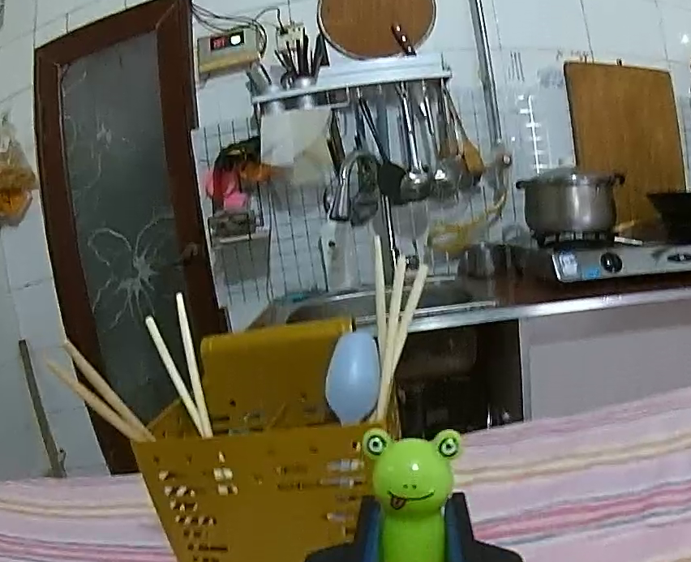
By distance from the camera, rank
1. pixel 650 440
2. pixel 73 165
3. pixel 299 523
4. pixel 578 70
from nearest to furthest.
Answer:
pixel 299 523, pixel 650 440, pixel 578 70, pixel 73 165

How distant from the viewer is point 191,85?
152.6 centimetres

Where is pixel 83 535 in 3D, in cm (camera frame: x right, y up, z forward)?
(-25.0, -21.5, 36.9)

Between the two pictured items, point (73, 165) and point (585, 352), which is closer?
point (585, 352)

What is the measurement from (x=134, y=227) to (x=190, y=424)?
1467 millimetres

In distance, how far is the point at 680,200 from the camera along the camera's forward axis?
3.803 ft

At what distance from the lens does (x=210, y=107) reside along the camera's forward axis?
5.026 feet

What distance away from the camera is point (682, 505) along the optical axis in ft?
0.877

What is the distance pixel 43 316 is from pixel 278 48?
125.9cm

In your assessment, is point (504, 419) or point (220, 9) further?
point (220, 9)

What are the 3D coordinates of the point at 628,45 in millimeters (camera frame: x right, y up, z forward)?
(952, 902, 1439)

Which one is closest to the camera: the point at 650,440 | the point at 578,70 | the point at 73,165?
the point at 650,440

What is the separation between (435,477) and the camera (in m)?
0.105

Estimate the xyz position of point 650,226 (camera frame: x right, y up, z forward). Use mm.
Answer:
(941, 211, 1364)

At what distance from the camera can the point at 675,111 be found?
143.5 cm

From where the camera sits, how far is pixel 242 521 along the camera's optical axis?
25.5 centimetres

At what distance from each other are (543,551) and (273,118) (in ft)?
4.366

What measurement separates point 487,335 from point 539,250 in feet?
0.831

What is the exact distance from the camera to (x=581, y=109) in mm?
1459

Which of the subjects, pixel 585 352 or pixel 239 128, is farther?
pixel 239 128

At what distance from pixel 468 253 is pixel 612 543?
1.273m

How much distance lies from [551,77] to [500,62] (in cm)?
17.9

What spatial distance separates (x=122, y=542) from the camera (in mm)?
354
